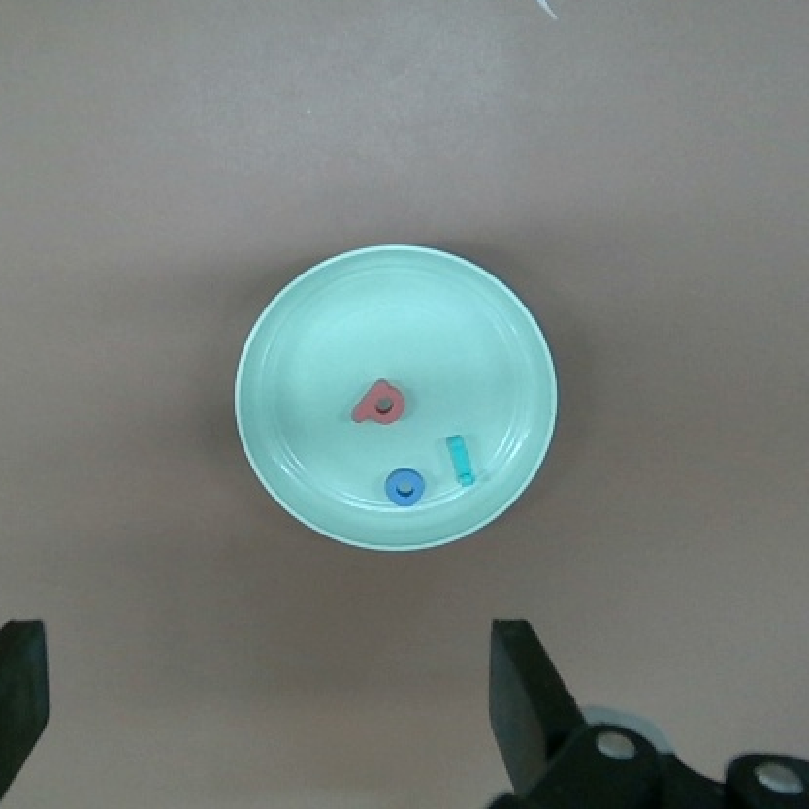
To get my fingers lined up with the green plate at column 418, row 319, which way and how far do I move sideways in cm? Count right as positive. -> 7.2
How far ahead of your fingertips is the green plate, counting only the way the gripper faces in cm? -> 31.5
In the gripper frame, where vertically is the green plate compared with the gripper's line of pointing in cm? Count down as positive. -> -5.5
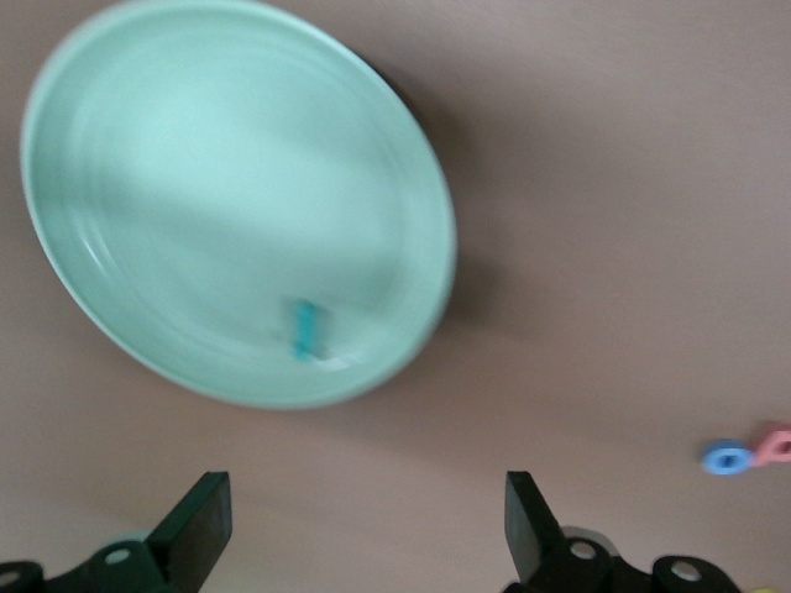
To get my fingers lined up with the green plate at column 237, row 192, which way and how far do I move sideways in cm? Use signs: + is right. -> -6.9
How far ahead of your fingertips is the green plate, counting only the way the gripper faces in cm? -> 8.0
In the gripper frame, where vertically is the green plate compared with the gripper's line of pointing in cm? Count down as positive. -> -10.9
